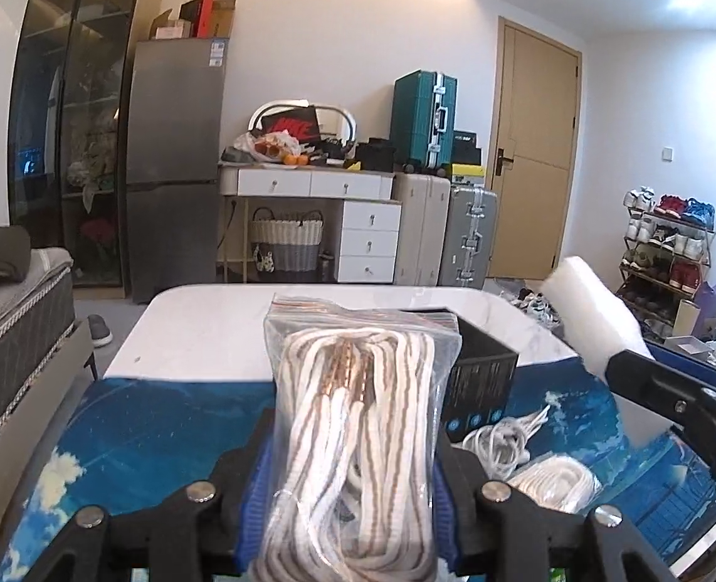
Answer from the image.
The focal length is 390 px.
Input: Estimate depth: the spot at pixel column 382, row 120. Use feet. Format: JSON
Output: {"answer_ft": 7.5}
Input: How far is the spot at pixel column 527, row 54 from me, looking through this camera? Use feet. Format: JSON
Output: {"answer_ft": 7.8}
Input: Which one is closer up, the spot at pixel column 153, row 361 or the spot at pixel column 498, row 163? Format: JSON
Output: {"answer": "spot at pixel column 153, row 361"}
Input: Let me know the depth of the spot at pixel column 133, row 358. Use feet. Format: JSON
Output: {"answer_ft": 1.1}
